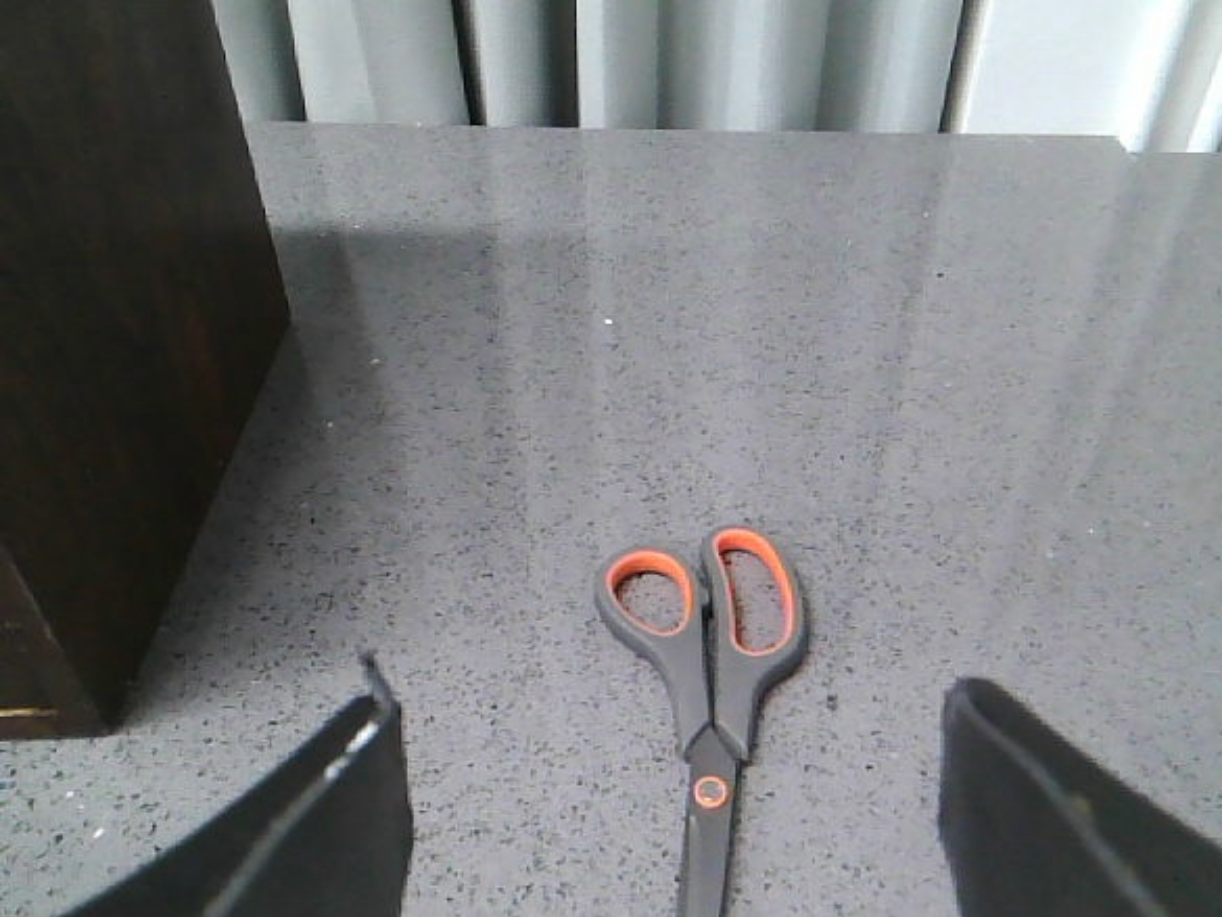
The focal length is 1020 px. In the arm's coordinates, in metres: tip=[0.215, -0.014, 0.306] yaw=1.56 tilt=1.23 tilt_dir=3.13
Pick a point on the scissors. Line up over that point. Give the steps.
Scissors: pixel (717, 704)
Going straight down, the gripper lands: below the picture
Gap right in the picture ≈ 0.014 m
Gap up in the picture ≈ 0.143 m
Picture right, in the arm's axes = (cos(yaw), sin(yaw)) = (cos(1.56), sin(1.56)) = (0.011, 1.000)
Picture up, in the arm's axes = (-sin(yaw), cos(yaw)) = (-1.000, 0.011)
Move = gap right × picture right + gap up × picture up = 0.014 × (0.011, 1.000) + 0.143 × (-1.000, 0.011) = (-0.143, 0.016) m
Goal = tip + move = (0.215, -0.014) + (-0.143, 0.016) = (0.072, 0.002) m
Distance to move = √((-0.143)² + 0.016²) = 0.144 m
Lined up to begin with (within 0.02 m)? 0.144 ≥ 0.02, so no
